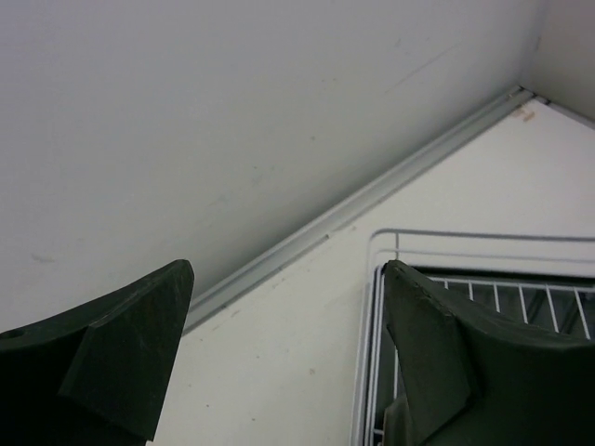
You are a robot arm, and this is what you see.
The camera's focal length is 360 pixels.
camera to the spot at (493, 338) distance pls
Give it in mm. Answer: Relative to the camera, the spot at (493, 338) sits at a depth of 66 millimeters.
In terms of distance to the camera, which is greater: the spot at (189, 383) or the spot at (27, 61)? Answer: Of the spot at (189, 383) and the spot at (27, 61), the more distant from the viewpoint is the spot at (189, 383).
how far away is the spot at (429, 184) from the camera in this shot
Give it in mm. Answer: Seen from the camera, the spot at (429, 184) lies at a depth of 625 millimeters.
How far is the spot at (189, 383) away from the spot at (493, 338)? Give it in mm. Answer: The 3D distance between the spot at (189, 383) and the spot at (493, 338) comes to 533 millimeters.
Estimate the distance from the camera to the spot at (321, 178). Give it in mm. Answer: From where the picture was taken, the spot at (321, 178) is about 617 millimeters away.
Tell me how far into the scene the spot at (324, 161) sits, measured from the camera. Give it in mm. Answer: From where the picture was taken, the spot at (324, 161) is about 594 millimeters away.
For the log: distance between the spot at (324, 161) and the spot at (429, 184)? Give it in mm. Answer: The vector from the spot at (324, 161) to the spot at (429, 184) has a length of 187 millimeters.
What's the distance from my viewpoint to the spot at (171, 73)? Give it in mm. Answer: From the look of it, the spot at (171, 73) is 381 millimeters from the camera.
